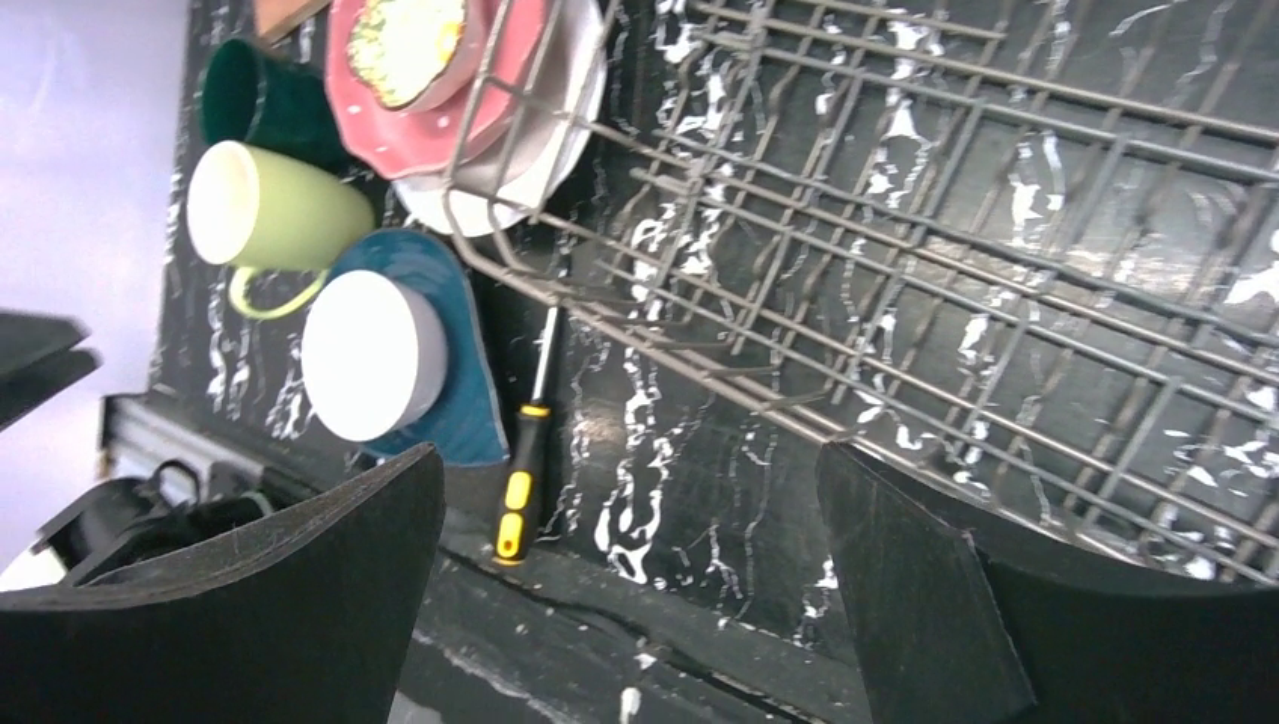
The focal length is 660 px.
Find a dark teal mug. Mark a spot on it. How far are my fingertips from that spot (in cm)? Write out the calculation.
Where the fingertips would meet: pixel (632, 452), depth ~ 14.9 cm
Dark teal mug: pixel (264, 104), depth ~ 44.1 cm
Forward = object depth - fingertip depth = 44.1 - 14.9 = 29.2 cm
Right of the fingertips ~ -25.5 cm
Down from the fingertips ~ -19.9 cm
Straight-line distance = sqrt(forward**2 + right**2 + down**2) = sqrt(29.2**2 + (-25.5)**2 + (-19.9)**2) = 43.6 cm
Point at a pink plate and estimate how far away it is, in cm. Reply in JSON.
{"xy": [401, 142], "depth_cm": 42.6}
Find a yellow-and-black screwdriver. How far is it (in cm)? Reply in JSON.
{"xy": [521, 498], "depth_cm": 40.7}
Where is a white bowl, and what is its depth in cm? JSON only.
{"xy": [374, 343], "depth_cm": 42.1}
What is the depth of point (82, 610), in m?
0.053
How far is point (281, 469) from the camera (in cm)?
57.6
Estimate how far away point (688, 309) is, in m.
0.367
